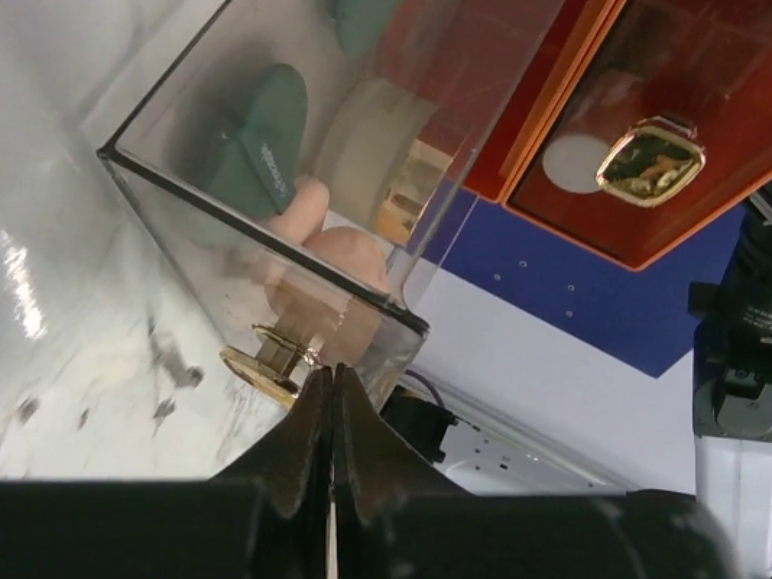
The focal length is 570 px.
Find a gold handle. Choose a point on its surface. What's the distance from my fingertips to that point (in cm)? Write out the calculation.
Where the fingertips would meet: at (333, 367), depth ≈ 14.9 cm
Gold handle: at (651, 164), depth ≈ 19.1 cm
Ahead = object depth - fingertip depth = 19.1 - 14.9 = 4.2 cm
Right of the fingertips ≈ 10.7 cm
Down from the fingertips ≈ -6.3 cm
Straight-line distance = √(ahead² + right² + down²) = √(4.2² + 10.7² + (-6.3)²) = 13.1 cm
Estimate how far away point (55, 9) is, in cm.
8.5
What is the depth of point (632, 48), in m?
0.17
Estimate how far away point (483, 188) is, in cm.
27.4
